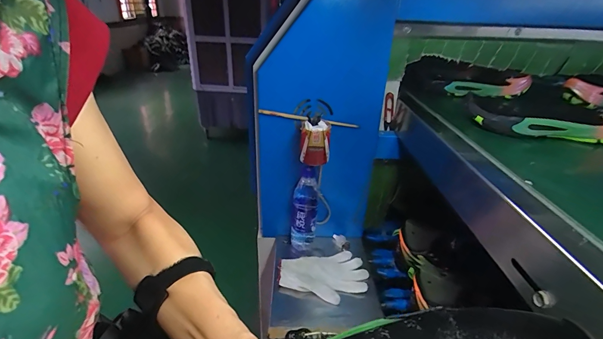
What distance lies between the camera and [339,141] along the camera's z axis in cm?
85.4

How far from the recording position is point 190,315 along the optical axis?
0.962 ft

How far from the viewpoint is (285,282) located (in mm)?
713

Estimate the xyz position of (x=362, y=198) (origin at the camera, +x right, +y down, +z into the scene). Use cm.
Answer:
(17.0, 8.2, 89.7)

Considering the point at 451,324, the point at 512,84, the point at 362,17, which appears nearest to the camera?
the point at 451,324

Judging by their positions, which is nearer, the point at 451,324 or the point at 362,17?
the point at 451,324

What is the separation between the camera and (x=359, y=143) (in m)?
0.821

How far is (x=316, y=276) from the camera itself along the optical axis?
0.735m

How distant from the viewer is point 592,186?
567 mm

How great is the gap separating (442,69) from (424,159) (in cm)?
39.8

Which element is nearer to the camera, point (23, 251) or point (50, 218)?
point (23, 251)

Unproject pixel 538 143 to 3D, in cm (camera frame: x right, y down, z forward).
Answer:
(41.3, -4.6, 55.9)

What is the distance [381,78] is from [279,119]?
0.808 feet

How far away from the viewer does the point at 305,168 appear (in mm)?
742

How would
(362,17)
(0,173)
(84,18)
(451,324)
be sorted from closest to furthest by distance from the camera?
(0,173), (451,324), (84,18), (362,17)

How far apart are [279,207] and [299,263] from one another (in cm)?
16.0

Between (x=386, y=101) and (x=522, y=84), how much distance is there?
12.33 inches

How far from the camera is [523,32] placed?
0.675 meters

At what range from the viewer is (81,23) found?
24.6cm

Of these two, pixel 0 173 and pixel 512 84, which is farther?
pixel 512 84

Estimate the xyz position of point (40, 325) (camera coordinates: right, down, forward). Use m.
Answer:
(-0.135, 0.081, 0.167)

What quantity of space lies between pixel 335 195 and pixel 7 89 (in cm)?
78.7

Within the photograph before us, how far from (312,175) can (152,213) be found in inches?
17.29
